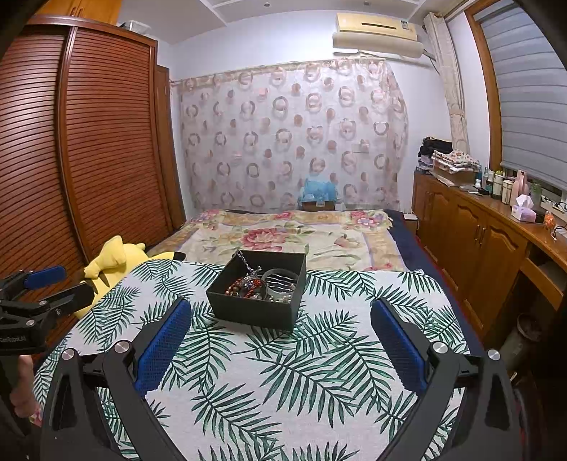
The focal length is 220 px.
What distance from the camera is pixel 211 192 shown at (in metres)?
2.29

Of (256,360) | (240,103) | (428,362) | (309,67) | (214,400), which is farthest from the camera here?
(240,103)

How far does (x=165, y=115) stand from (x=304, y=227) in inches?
73.43

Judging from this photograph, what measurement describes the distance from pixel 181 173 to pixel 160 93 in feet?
3.10

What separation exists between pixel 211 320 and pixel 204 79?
94.38 inches

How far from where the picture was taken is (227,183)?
222.6 centimetres

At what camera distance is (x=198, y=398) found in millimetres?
194

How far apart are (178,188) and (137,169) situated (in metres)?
1.23

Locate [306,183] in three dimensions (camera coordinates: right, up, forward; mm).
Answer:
(227, 460, 2122)

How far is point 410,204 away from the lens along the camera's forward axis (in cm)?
201.8

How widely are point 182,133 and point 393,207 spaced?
91.64 inches

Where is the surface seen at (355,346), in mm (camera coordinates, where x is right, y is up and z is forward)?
(96, -153, 257)

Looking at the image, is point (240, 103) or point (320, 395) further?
point (240, 103)

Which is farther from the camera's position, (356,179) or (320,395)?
(356,179)

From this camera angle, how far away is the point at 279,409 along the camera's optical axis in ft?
0.61

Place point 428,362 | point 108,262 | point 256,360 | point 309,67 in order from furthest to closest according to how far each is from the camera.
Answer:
point 309,67, point 108,262, point 256,360, point 428,362

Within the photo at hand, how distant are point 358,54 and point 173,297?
235.1cm

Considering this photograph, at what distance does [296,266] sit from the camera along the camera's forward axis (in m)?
0.39

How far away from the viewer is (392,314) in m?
0.09

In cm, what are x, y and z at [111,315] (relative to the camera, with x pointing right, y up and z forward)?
(-33.9, -16.4, 31.7)

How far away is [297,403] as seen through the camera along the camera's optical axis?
192 mm

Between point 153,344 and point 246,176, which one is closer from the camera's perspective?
point 153,344

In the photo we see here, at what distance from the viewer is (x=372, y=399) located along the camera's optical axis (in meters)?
0.18
